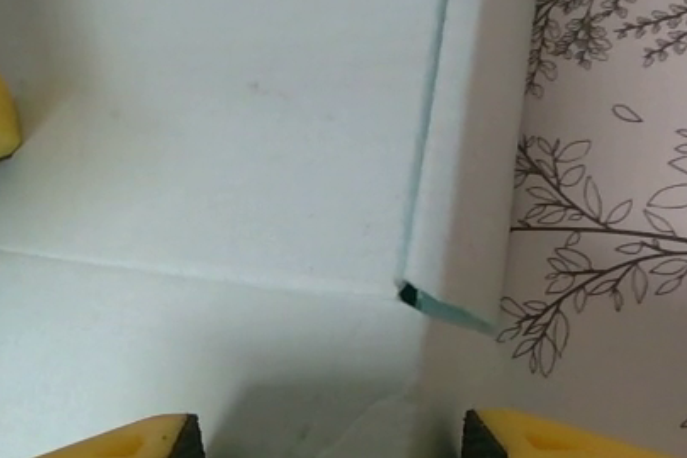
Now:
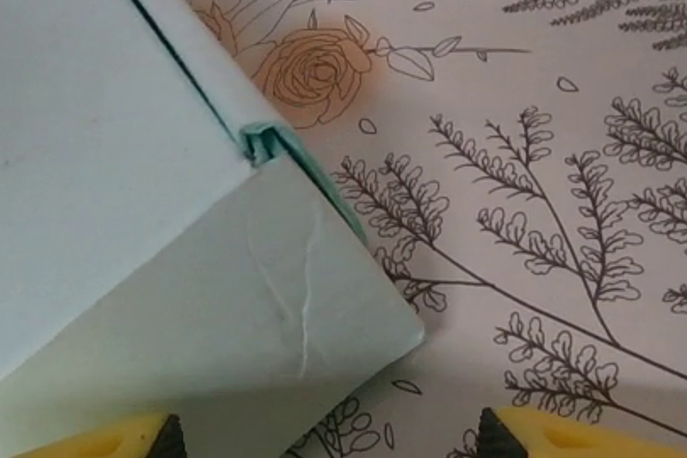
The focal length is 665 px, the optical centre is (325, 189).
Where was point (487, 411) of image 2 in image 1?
on the gripper
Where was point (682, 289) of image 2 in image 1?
out of view
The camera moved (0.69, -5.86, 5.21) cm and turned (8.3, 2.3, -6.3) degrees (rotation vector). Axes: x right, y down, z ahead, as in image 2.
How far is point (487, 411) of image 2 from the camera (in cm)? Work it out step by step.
Match in image 1: it moves with the camera, so can't triangulate
Depth by eye: about 9.1 cm
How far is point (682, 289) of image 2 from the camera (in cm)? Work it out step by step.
Match in image 1: out of view, so can't triangulate
Depth by eye: about 9.8 cm
